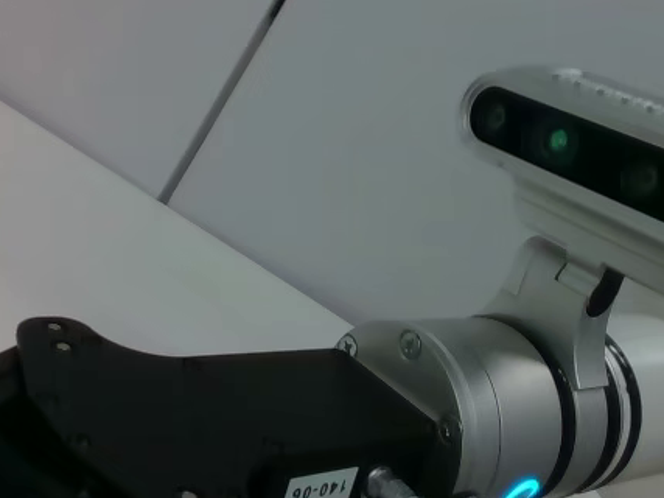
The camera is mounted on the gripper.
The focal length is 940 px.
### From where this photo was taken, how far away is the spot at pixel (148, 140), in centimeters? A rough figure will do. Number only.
69

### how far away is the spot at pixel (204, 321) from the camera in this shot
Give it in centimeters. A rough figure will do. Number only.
56

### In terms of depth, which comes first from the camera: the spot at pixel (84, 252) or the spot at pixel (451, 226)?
spot at pixel (84, 252)

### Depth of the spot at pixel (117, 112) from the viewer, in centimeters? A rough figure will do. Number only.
69

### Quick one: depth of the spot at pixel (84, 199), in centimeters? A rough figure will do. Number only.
62

